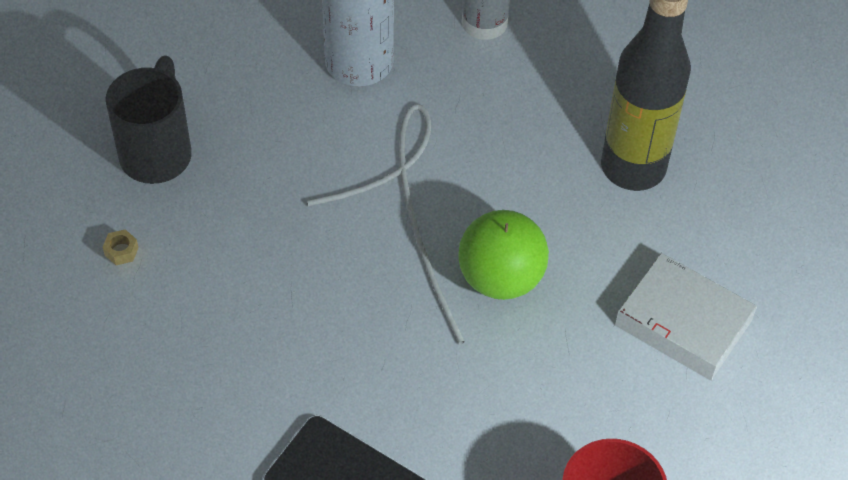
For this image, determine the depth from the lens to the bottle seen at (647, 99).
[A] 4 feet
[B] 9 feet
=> [A] 4 feet
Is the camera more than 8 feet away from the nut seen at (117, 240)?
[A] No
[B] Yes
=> [A] No
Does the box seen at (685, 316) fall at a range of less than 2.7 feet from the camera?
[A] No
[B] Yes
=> [A] No
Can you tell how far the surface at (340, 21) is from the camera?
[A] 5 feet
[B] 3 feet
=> [A] 5 feet
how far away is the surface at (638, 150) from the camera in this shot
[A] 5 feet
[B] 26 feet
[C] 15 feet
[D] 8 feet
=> [A] 5 feet
